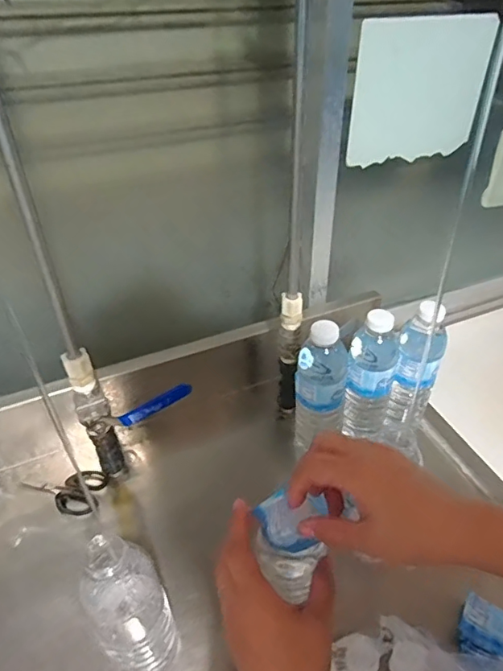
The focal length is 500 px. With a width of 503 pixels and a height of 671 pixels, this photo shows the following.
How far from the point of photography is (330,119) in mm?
602

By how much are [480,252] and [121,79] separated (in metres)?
0.739

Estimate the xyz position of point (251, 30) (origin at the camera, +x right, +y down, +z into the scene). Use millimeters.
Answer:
(3, -461, 784)

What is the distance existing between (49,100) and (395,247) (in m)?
0.554

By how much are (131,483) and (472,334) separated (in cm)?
63.2

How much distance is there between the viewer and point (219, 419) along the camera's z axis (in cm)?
81.0

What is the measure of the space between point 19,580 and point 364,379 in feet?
1.463

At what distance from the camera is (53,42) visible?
69.0 centimetres

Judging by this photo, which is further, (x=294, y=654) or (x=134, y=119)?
(x=134, y=119)

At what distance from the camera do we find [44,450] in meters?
0.681

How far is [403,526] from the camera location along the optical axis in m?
0.323

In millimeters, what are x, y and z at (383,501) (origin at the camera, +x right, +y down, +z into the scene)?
(89, 112, 328)

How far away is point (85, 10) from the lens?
685mm

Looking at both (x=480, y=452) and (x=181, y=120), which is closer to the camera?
(x=480, y=452)

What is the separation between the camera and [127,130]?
79.4cm

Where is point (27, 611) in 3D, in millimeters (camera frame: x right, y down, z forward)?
(-233, 289, 539)

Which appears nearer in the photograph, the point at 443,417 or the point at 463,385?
the point at 443,417

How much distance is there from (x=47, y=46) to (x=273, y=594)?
2.316ft

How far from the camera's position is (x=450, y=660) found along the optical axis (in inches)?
17.98

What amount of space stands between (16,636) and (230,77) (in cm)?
78.2

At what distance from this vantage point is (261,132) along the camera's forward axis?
880mm

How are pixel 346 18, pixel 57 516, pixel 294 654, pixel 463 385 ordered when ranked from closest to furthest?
pixel 294 654 → pixel 346 18 → pixel 57 516 → pixel 463 385

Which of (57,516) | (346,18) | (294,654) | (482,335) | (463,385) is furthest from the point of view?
(482,335)
